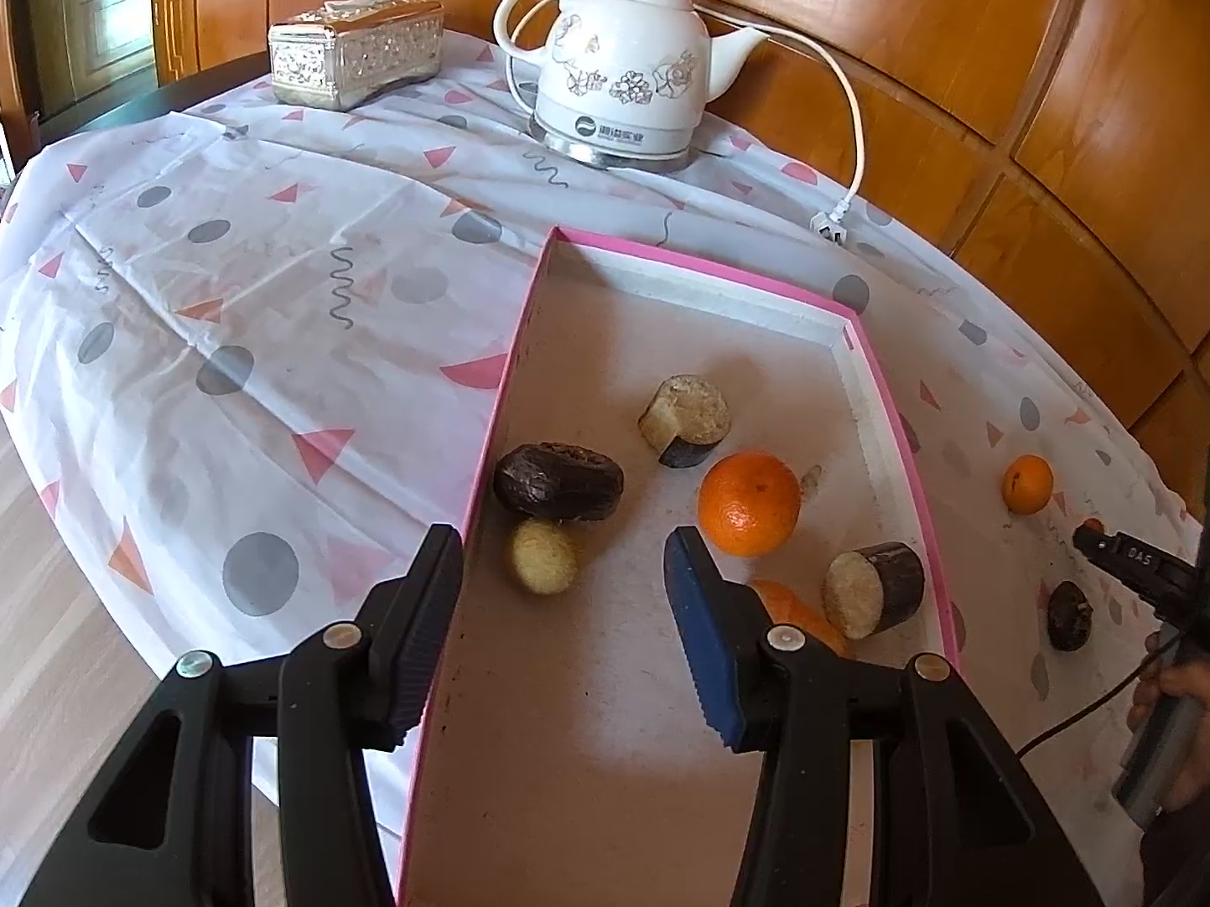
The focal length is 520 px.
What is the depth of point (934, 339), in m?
0.322
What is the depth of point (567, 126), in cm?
38.7
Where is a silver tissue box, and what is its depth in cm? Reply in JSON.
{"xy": [354, 44], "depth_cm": 37.6}
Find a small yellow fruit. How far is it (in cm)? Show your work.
Location: (542, 556)
Edge pixels: (543, 520), (543, 595)
Span in the image = 595 - 520 = 75 px
Actual span: about 2.4 cm
Distance = focal length * actual span / span in the image = 520 * 2.4 / 75 = 16.6 cm
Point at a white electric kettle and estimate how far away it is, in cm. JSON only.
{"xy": [625, 78], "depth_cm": 34.0}
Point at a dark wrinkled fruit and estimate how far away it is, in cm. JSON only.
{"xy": [559, 480], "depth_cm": 15.7}
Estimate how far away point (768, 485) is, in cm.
16.8
